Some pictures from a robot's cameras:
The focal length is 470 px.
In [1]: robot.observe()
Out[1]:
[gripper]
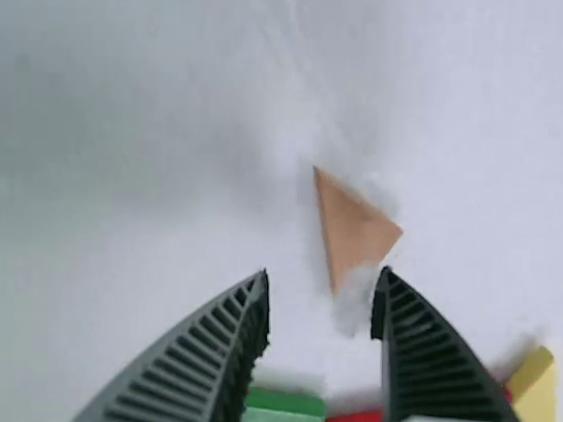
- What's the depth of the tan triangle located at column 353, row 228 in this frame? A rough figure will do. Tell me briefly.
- 140mm, roughly.
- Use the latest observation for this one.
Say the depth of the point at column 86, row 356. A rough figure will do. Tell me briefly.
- Roughly 150mm.
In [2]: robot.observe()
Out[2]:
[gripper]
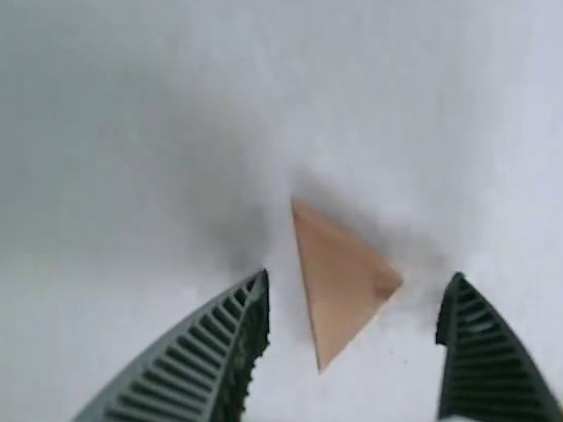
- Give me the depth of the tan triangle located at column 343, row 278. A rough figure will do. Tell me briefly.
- I'd say 126mm.
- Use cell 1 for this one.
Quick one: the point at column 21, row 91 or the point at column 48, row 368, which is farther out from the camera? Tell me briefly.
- the point at column 48, row 368
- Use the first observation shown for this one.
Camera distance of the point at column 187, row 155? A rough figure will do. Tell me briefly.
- It's about 133mm away.
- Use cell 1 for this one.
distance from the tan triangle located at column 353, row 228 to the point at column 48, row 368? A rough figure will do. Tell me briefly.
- About 105mm.
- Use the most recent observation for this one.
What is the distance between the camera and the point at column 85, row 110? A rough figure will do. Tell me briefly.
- 117mm, roughly.
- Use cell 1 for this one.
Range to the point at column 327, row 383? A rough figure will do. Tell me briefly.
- I'd estimate 159mm.
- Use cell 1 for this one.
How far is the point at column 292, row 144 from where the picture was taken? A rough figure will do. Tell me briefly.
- Somewhere near 133mm.
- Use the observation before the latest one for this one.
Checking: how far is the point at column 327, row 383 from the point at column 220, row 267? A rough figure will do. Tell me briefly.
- It comes to 55mm.
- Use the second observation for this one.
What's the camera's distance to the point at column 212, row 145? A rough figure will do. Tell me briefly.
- Its depth is about 120mm.
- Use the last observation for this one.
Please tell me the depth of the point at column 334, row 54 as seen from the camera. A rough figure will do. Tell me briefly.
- Looks like 111mm.
